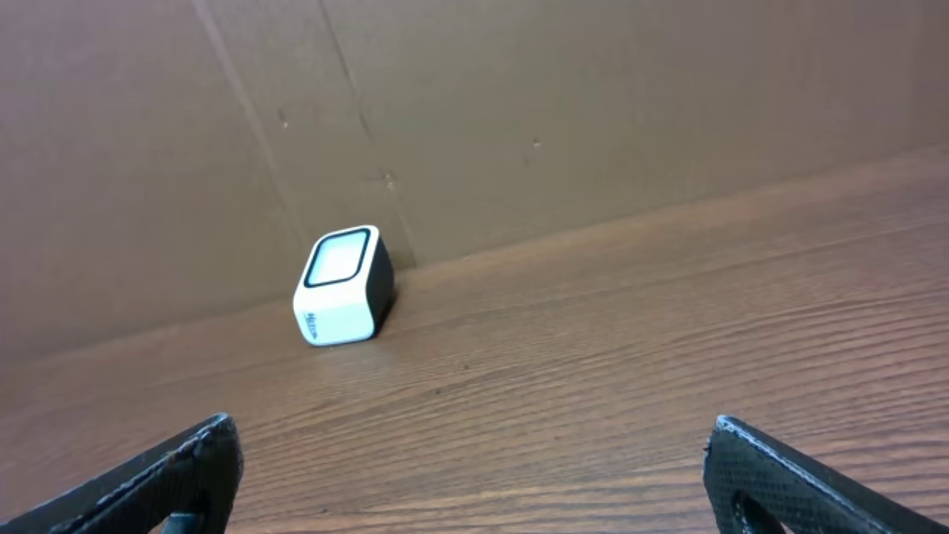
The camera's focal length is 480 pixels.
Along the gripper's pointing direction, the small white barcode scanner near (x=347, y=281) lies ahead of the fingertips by 39.0 cm.
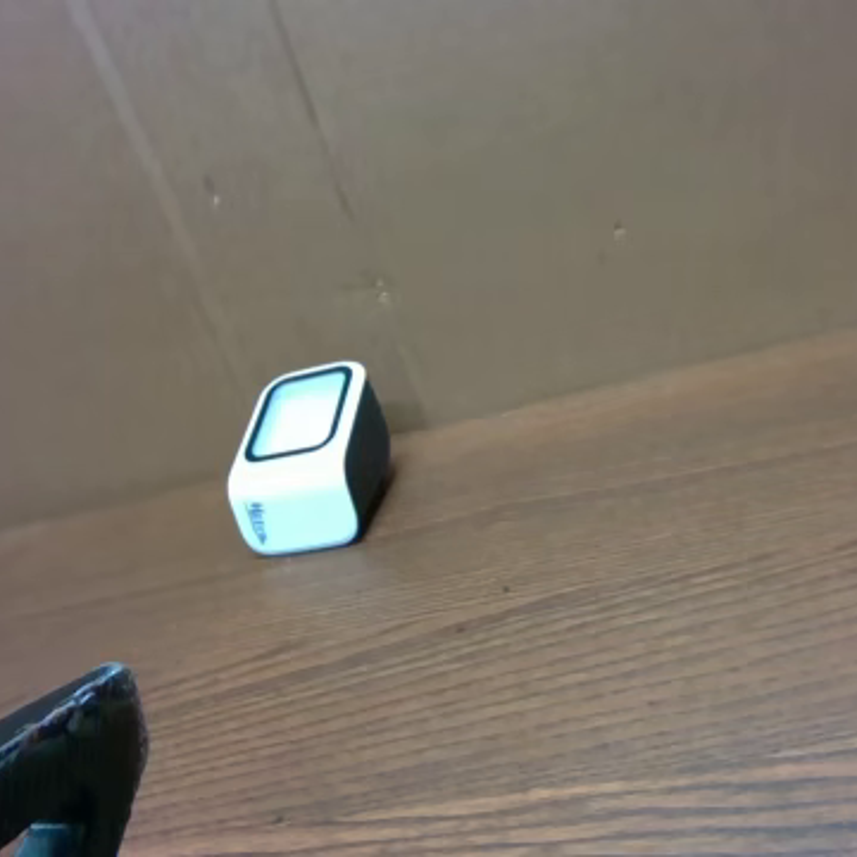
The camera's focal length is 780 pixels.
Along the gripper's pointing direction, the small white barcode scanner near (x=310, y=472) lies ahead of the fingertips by 37.4 cm.
